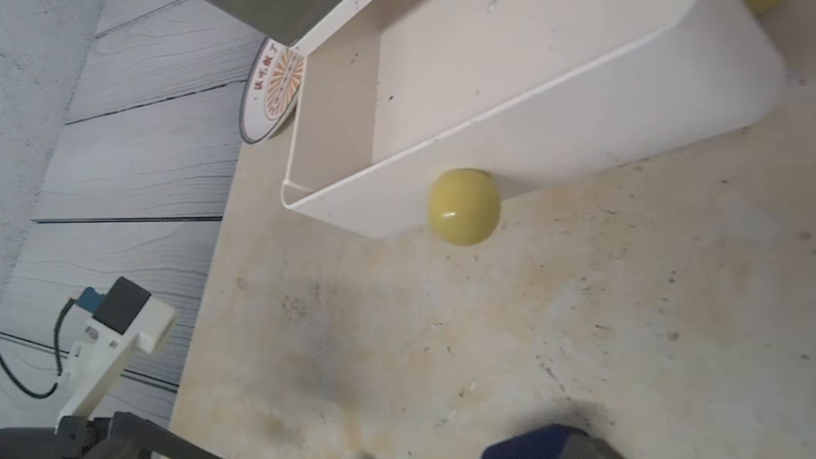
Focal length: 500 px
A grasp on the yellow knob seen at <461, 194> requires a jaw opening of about 2.6 cm.
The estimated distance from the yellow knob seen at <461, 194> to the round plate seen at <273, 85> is 52.8 cm.
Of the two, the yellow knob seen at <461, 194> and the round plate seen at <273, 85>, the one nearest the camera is the yellow knob.
